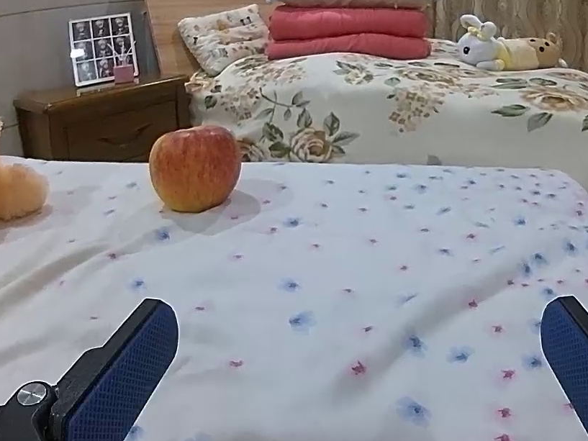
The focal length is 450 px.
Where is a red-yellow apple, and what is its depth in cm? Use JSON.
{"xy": [195, 167], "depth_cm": 37.8}
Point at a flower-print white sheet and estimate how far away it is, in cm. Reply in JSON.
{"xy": [347, 276], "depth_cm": 30.4}
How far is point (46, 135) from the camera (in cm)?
105.1
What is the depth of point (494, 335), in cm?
24.2
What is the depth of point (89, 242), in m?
0.33
